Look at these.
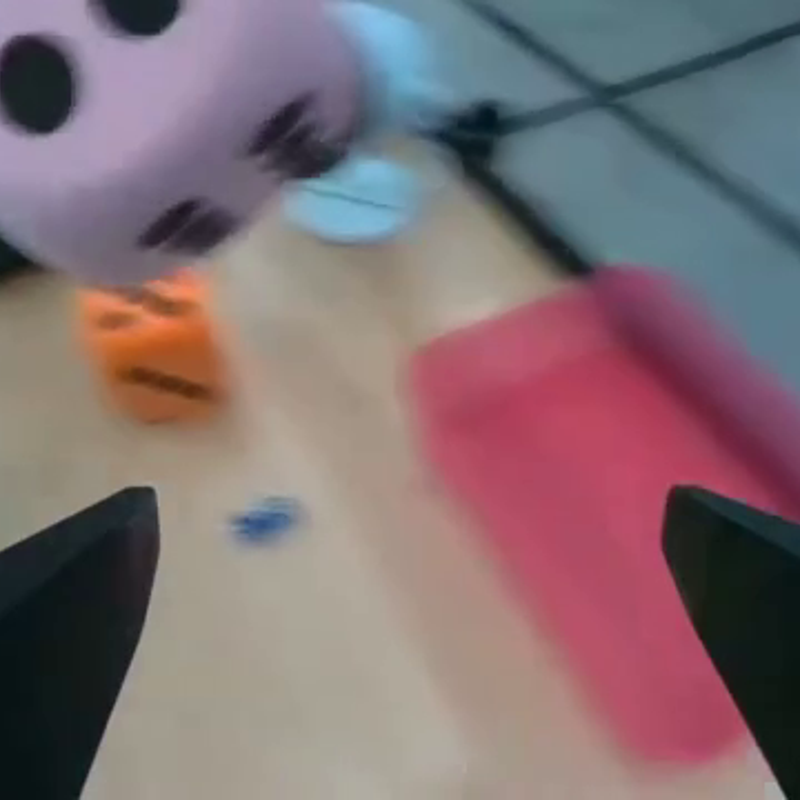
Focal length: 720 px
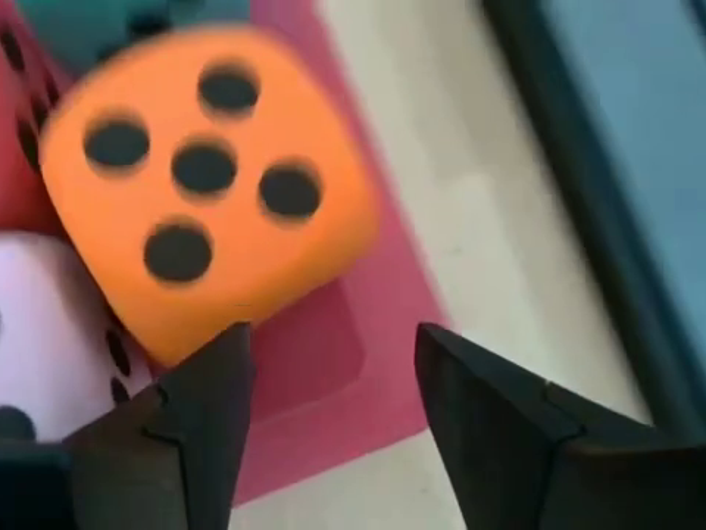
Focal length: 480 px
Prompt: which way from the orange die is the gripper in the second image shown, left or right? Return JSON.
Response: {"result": "right"}

